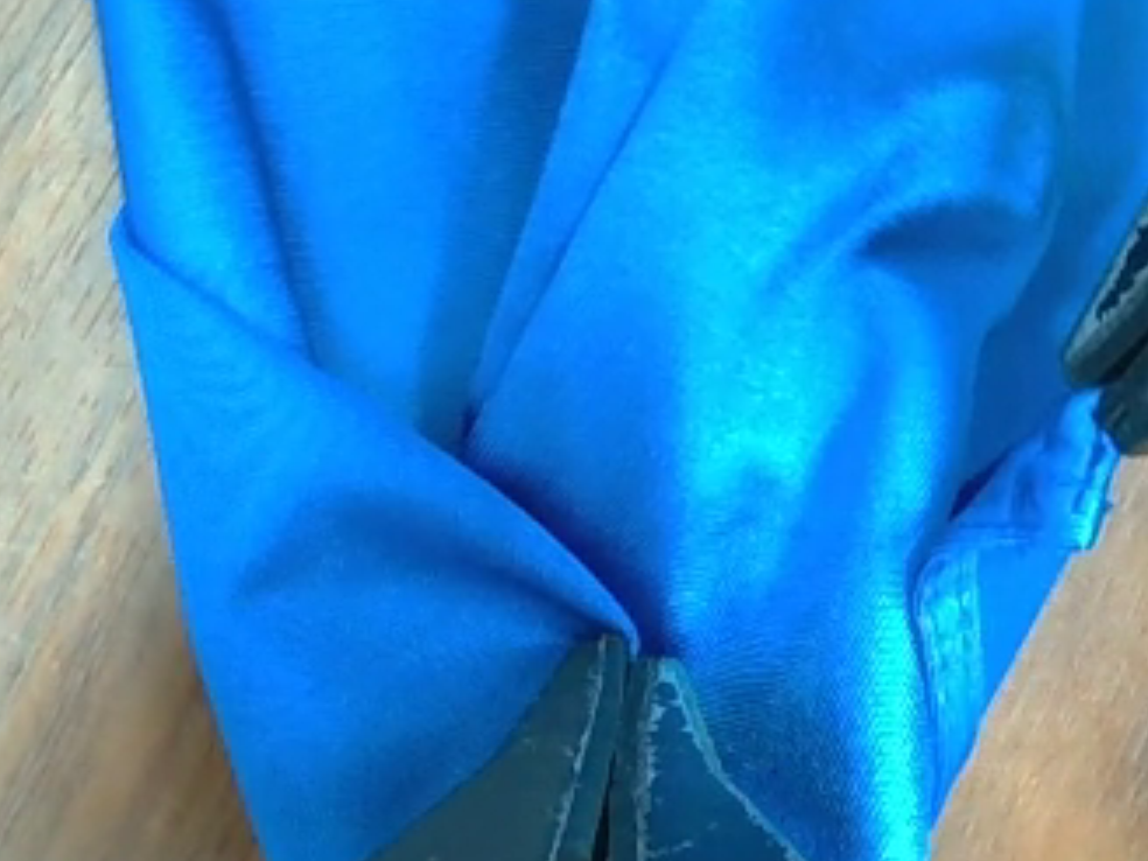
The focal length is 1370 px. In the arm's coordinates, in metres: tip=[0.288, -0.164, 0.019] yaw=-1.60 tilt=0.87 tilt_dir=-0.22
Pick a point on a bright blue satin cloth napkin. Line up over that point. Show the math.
Bright blue satin cloth napkin: at (750, 103)
Spot straight below the gripper: (611, 675)
Offset right in the picture ≈ 0.014 m
Offset up in the picture ≈ 0.064 m
Picture right, in the arm's axes = (cos(yaw), sin(yaw)) = (cos(-1.60), sin(-1.60)) = (-0.029, -1.000)
Picture up, in the arm's axes = (-sin(yaw), cos(yaw)) = (1.000, -0.029)
Move = offset right × picture right + offset up × picture up = 0.014 × (-0.029, -1.000) + 0.064 × (1.000, -0.029) = (0.064, -0.016) m
Goal = tip + move = (0.288, -0.164) + (0.064, -0.016) = (0.352, -0.180) m
Distance to move = √(0.064² + (-0.016)²) = 0.066 m
Lined up to begin with (within 0.02 m)? 0.066 ≥ 0.02, so no
